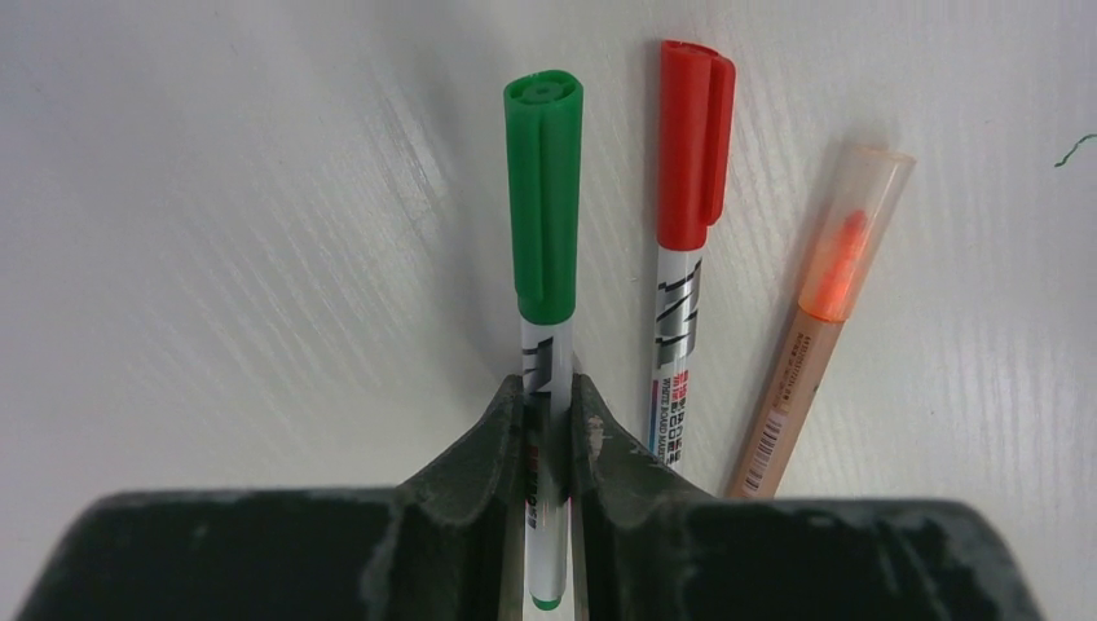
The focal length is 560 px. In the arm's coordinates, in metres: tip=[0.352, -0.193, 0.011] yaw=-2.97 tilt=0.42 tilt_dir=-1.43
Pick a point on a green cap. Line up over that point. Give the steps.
Green cap: at (542, 97)
Where the gripper would land: (550, 381)
Gap right in the picture ≈ 0.000 m
Gap up in the picture ≈ 0.074 m
Picture right, in the arm's axes = (cos(yaw), sin(yaw)) = (cos(-2.97), sin(-2.97)) = (-0.985, -0.171)
Picture up, in the arm's axes = (-sin(yaw), cos(yaw)) = (0.171, -0.985)
Move = gap right × picture right + gap up × picture up = 0.000 × (-0.985, -0.171) + 0.074 × (0.171, -0.985) = (0.013, -0.073) m
New position = tip + move = (0.352, -0.193) + (0.013, -0.073) = (0.365, -0.266) m
Length of the move = √(0.013² + (-0.073)²) = 0.074 m
Lined up to begin with (within 0.02 m)? 0.074 ≥ 0.02, so no
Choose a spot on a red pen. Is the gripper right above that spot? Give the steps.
Red pen: at (695, 71)
Where the gripper would land: (550, 381)
Gap right in the picture ≈ 0.028 m
Gap up in the picture ≈ 0.076 m
Picture right, in the arm's axes = (cos(yaw), sin(yaw)) = (cos(-2.97), sin(-2.97)) = (-0.985, -0.171)
Picture up, in the arm's axes = (-sin(yaw), cos(yaw)) = (0.171, -0.985)
Move = gap right × picture right + gap up × picture up = 0.028 × (-0.985, -0.171) + 0.076 × (0.171, -0.985) = (-0.015, -0.080) m
New position = tip + move = (0.352, -0.193) + (-0.015, -0.080) = (0.337, -0.273) m
Length of the move = √((-0.015)² + (-0.080)²) = 0.081 m
Lined up (within 0.02 m)? 0.081 ≥ 0.02, so no
